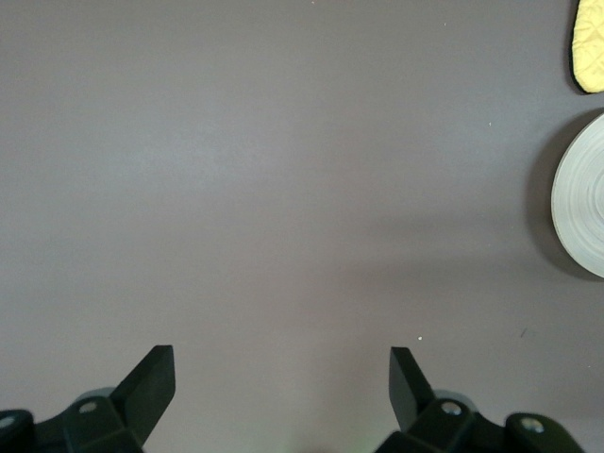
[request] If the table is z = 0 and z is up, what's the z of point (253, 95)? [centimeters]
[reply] Its height is 0.0 centimetres.
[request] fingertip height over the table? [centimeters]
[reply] I'd estimate 48.5 centimetres.
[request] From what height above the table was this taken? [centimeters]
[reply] It's 63.9 centimetres up.
